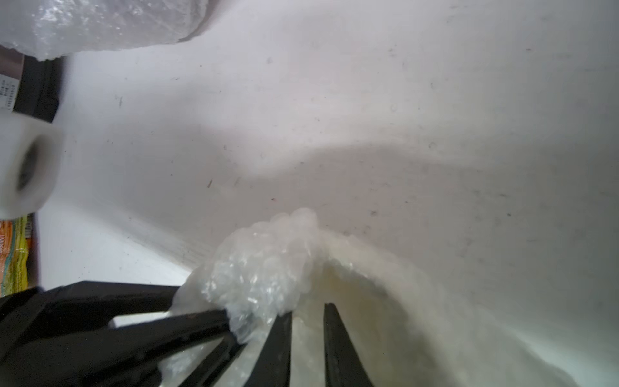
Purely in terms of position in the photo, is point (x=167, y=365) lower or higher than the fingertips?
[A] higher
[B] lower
[B] lower
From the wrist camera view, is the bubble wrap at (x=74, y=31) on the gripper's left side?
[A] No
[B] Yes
[B] Yes
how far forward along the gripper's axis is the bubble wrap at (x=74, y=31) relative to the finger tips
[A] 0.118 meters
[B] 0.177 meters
[A] 0.118 meters
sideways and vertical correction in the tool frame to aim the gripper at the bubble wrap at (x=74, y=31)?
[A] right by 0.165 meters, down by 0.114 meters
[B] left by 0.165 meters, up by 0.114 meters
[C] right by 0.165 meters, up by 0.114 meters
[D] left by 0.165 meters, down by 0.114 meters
[B] left by 0.165 meters, up by 0.114 meters
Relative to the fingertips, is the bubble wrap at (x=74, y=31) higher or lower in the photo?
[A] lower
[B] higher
[B] higher
